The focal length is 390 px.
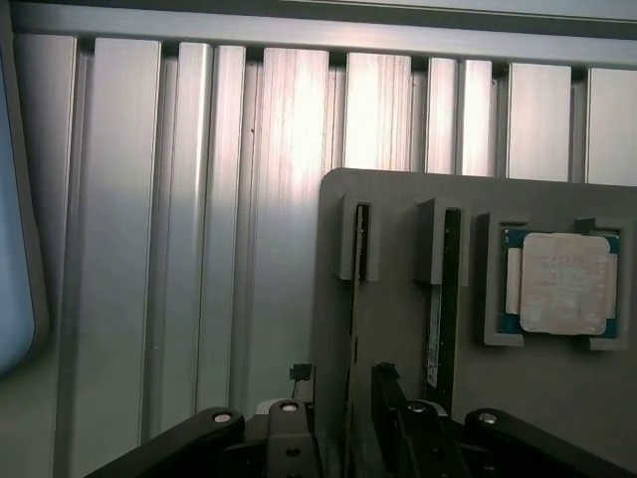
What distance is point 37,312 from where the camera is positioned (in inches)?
6.11

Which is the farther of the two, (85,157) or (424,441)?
(85,157)

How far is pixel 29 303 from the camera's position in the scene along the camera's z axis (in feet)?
0.496

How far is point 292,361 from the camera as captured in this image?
0.180 m

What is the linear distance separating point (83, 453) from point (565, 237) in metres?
0.236

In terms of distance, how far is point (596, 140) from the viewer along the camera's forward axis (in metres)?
0.190

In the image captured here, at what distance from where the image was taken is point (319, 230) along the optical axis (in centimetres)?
18.1

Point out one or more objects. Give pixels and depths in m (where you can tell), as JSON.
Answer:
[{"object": "ram", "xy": [355, 310]}, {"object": "desk", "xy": [200, 250], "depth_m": 0.183}, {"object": "holder", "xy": [398, 330], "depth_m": 0.177}]

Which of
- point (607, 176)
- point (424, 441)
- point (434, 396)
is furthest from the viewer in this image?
point (607, 176)

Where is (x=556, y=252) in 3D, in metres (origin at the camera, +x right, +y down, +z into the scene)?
(0.103, 0.004, 0.167)

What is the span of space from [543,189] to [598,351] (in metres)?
0.079

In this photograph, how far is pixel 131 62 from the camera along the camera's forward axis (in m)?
0.184

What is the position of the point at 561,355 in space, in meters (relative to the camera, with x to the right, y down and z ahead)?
(0.113, 0.051, 0.179)

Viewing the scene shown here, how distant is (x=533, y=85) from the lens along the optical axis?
190mm

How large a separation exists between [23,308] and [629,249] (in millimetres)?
252

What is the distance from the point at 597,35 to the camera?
0.194 metres

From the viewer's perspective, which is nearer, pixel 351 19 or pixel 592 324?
pixel 592 324

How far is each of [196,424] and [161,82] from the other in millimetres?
159
